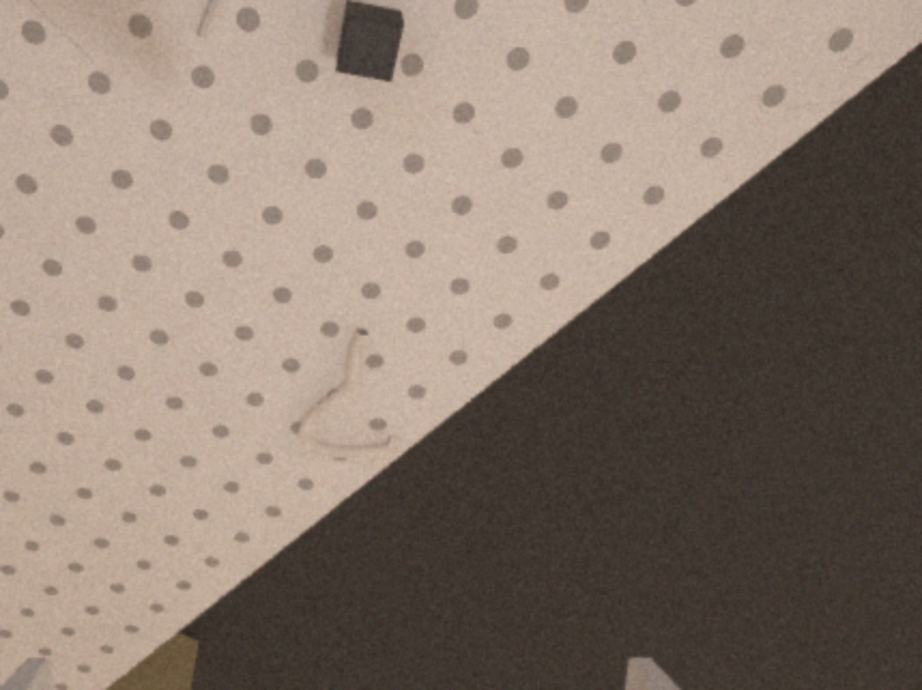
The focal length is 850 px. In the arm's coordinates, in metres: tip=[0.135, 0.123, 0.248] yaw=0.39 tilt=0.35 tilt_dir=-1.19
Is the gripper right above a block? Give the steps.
Block: pixel (368, 41)
Going straight down, the gripper lands at: (346, 63)
Offset right in the picture ≈ 0.009 m
Offset up in the picture ≈ 0.017 m
Picture right, in the arm's axes = (cos(yaw), sin(yaw)) = (cos(0.39), sin(0.39)) = (0.925, 0.380)
Picture up, in the arm's axes = (-sin(yaw), cos(yaw)) = (-0.380, 0.925)
Move = offset right × picture right + offset up × picture up = 0.009 × (0.925, 0.380) + 0.017 × (-0.380, 0.925) = (0.002, 0.019) m
New position = tip + move = (0.135, 0.123) + (0.002, 0.019) = (0.137, 0.142) m
Distance to move = √(0.002² + 0.019²) = 0.019 m
Lined up (within 0.02 m)? 0.019 < 0.02, so yes
